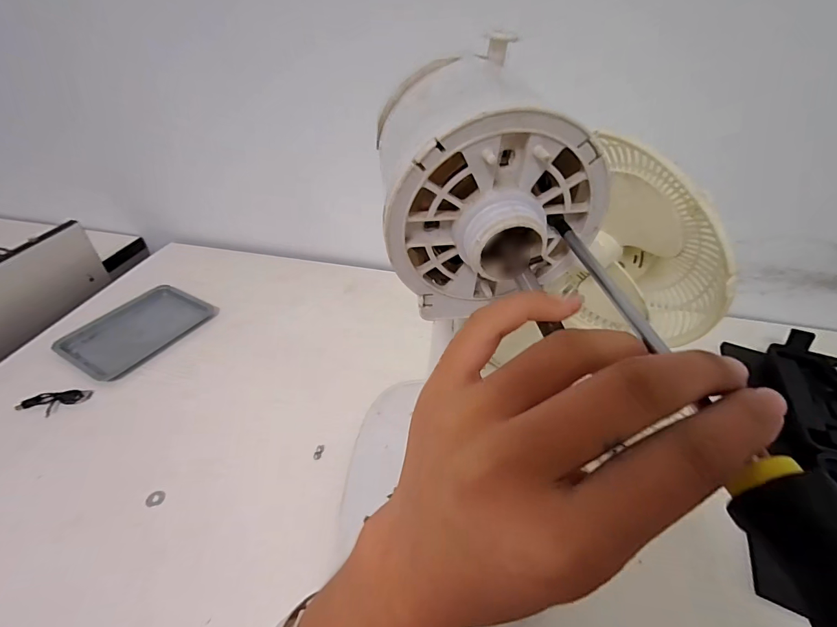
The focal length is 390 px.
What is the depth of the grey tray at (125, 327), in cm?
56.0
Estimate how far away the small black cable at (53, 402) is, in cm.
45.8
